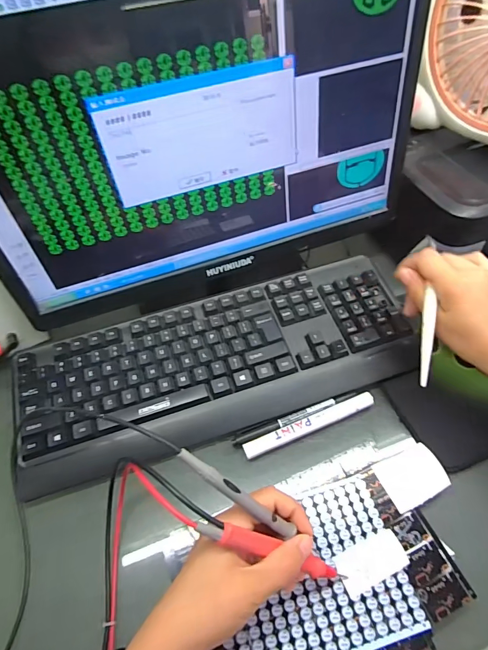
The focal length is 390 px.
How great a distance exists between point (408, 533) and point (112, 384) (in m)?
0.311

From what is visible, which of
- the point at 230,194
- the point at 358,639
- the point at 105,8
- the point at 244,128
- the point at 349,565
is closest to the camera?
the point at 358,639

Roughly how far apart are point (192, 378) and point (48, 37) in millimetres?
603

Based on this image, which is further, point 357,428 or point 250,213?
point 250,213

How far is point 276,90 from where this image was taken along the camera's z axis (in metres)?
0.350

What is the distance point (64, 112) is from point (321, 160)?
0.244m

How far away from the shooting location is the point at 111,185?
357 mm

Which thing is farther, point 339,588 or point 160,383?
point 160,383

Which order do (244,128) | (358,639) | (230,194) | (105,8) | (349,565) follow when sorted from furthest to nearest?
1. (105,8)
2. (230,194)
3. (244,128)
4. (349,565)
5. (358,639)

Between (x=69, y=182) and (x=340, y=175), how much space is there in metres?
0.272

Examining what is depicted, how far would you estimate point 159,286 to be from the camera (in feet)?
1.650

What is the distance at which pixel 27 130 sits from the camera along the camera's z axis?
31.2 cm

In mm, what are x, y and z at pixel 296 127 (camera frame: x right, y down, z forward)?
(51, -190, 377)

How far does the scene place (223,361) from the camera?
1.379 ft

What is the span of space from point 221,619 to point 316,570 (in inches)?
3.24

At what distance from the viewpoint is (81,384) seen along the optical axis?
0.411 meters

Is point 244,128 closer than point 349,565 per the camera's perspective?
No

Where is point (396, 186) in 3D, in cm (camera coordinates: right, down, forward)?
(18.0, -16.4, 46.2)

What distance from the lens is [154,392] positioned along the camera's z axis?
404mm

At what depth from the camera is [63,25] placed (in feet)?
1.995

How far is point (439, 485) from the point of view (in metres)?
0.348

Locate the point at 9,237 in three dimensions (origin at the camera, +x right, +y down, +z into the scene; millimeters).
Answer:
(-210, -78, 353)
